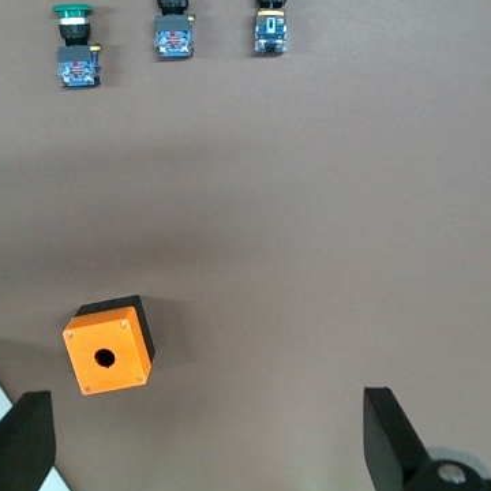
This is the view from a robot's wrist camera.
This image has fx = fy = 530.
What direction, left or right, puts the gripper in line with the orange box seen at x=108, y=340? Left.
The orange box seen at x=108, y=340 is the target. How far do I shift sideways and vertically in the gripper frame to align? Left 12.6 cm / down 12.3 cm.
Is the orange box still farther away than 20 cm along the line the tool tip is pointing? Yep
